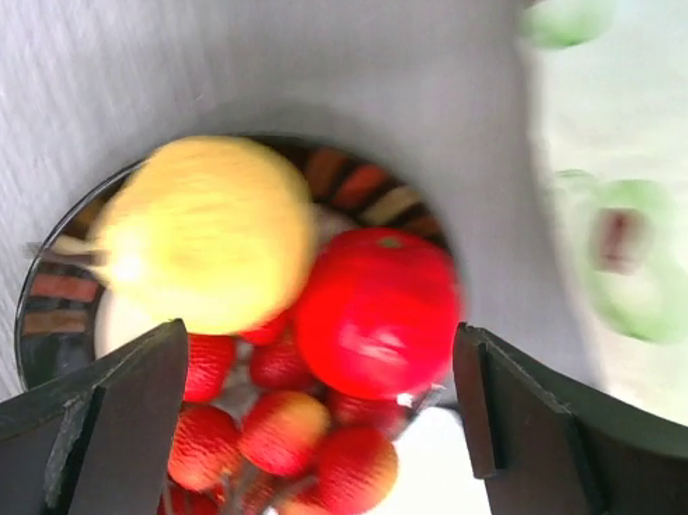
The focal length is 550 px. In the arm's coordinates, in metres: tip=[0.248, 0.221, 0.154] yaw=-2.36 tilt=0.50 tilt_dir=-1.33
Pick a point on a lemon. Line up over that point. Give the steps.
Lemon: pixel (205, 235)
Spot straight below the gripper: (286, 260)
Offset right in the picture ≈ -0.026 m
Offset up in the picture ≈ 0.013 m
Picture right, in the arm's axes = (cos(yaw), sin(yaw)) = (cos(-2.36), sin(-2.36)) = (-0.710, -0.704)
Picture up, in the arm's axes = (-sin(yaw), cos(yaw)) = (0.704, -0.710)
Move = offset right * picture right + offset up * picture up = -0.026 * (-0.710, -0.704) + 0.013 * (0.704, -0.710) = (0.028, 0.009) m
Target = tip + move = (0.248, 0.221) + (0.028, 0.009) = (0.276, 0.230) m
Length of the move = sqrt(0.028^2 + 0.009^2) = 0.029 m
Lined up to begin with (within 0.02 m)? 0.029 >= 0.02, so no
